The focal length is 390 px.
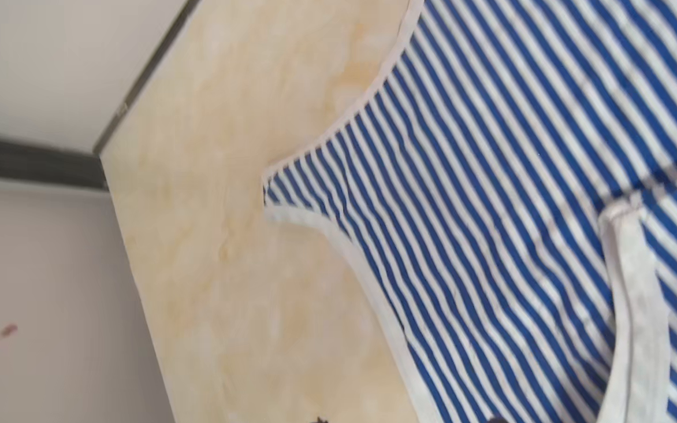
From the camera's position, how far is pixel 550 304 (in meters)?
0.183

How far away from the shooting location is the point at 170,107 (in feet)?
1.355

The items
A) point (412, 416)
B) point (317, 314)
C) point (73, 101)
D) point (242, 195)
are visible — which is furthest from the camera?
point (73, 101)

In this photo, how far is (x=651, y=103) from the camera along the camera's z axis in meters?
0.161

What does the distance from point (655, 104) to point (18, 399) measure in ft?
1.692

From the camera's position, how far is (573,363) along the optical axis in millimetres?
174

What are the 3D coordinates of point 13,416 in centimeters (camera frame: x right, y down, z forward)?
(-26.9, 16.4, 37.3)

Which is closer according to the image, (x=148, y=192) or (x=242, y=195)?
(x=242, y=195)

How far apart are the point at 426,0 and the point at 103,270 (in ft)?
1.475

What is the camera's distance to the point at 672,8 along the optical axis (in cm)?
15.9

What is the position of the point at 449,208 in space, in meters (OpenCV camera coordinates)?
(0.067, -0.002, 0.221)

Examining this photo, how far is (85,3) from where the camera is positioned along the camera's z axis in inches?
16.24

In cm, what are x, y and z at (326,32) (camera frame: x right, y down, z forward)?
(-0.6, -12.2, 29.3)

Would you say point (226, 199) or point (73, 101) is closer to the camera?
point (226, 199)

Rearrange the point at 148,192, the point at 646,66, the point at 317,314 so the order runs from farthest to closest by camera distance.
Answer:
the point at 148,192 → the point at 317,314 → the point at 646,66

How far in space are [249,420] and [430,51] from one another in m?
0.287

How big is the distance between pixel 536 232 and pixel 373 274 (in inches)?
4.15

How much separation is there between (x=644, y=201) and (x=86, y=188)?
0.583 meters

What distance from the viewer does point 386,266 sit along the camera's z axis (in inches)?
9.68

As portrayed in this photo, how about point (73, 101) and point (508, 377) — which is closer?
point (508, 377)

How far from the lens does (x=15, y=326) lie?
0.413 m

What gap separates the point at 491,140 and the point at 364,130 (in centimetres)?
8.8

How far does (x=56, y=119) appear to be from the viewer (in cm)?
49.3
